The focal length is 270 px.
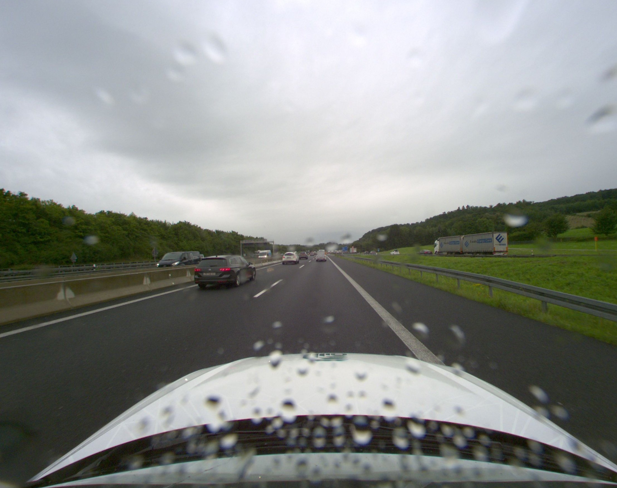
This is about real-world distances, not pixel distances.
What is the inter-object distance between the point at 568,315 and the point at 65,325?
10937 millimetres

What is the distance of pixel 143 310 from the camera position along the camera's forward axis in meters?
7.62

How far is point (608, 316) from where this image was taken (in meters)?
4.63

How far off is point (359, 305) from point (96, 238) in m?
67.2

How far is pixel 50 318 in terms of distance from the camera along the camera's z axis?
695cm

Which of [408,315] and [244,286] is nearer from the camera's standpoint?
[408,315]

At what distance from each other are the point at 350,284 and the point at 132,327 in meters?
8.69

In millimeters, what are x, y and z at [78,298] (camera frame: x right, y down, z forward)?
(-6830, 1609, 8367)

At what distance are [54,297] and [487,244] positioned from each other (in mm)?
52082

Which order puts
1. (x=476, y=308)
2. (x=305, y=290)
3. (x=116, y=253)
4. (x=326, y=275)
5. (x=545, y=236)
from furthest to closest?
(x=545, y=236)
(x=116, y=253)
(x=326, y=275)
(x=305, y=290)
(x=476, y=308)

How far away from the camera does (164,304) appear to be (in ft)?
27.7

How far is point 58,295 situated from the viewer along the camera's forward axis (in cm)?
779

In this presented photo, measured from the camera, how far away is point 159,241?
78.0m

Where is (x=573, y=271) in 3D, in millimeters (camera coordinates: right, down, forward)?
(10276, 1033, 9887)

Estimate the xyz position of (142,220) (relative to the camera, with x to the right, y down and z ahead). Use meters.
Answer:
(-47.72, -6.71, 80.96)

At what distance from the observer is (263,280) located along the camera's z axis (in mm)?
15442

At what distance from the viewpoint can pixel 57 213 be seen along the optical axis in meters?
53.0

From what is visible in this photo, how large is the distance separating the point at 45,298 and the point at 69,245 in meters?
54.5

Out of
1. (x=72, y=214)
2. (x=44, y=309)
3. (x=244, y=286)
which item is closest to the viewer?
(x=44, y=309)

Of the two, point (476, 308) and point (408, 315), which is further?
point (476, 308)

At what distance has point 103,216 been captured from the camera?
213 ft

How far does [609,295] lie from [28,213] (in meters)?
66.9

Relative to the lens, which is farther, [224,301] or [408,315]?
[224,301]
